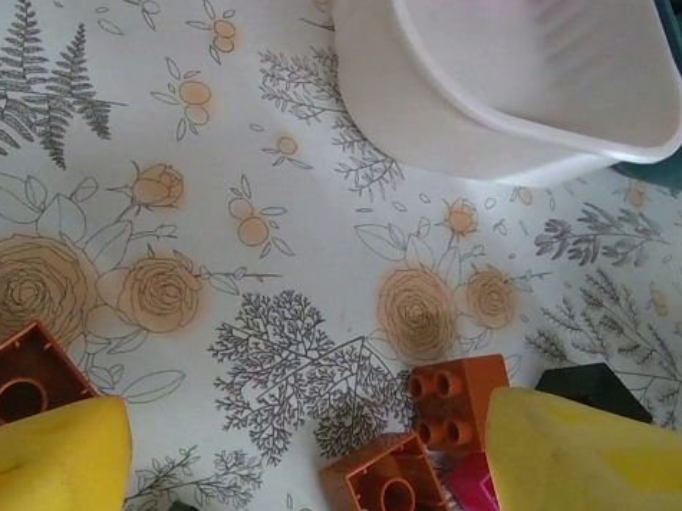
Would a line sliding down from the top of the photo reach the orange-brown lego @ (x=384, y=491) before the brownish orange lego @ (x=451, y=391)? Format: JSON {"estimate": "no"}
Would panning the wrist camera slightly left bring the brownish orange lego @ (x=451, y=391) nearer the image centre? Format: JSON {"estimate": "no"}
